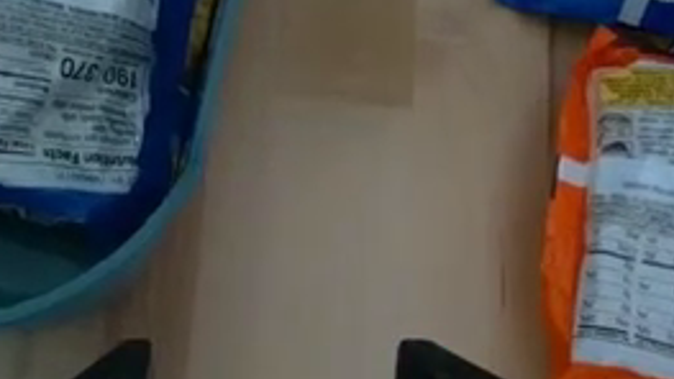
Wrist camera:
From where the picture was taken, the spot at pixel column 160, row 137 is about 23 cm away.
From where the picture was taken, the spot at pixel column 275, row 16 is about 29 cm away.
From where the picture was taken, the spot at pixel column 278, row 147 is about 27 cm away.
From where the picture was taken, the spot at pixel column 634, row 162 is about 25 cm away.
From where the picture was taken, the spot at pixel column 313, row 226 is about 26 cm away.
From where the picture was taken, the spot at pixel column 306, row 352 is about 25 cm away.
